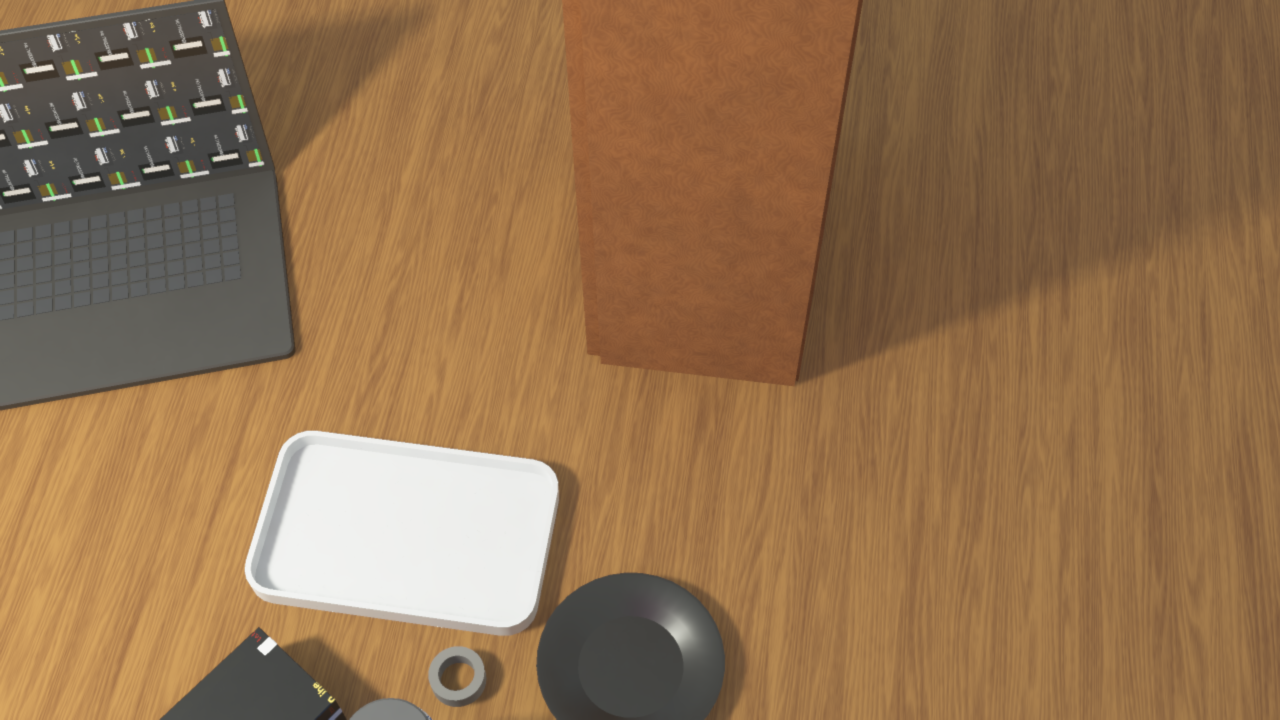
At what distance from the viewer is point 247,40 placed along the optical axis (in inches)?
67.37

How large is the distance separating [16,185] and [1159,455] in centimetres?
118.3

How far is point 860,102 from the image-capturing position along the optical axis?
1.658 metres

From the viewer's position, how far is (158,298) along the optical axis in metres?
1.516

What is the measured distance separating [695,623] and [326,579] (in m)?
0.341

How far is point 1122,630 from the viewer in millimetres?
1341

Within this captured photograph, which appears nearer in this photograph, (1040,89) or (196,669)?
(196,669)

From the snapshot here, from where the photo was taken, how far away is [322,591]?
1362mm

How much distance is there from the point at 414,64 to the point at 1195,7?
90.3cm

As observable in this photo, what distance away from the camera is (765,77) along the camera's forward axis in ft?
3.596

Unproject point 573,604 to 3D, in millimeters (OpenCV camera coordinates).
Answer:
(-60, 220, 1340)

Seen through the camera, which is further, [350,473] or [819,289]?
[819,289]

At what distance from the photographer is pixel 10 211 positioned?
5.150 feet

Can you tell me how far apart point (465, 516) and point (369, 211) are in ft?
1.240

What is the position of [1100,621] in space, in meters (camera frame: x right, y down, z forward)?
(0.416, 0.236, 1.345)

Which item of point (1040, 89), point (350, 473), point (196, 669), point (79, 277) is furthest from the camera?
point (1040, 89)

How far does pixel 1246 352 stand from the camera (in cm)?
148.9
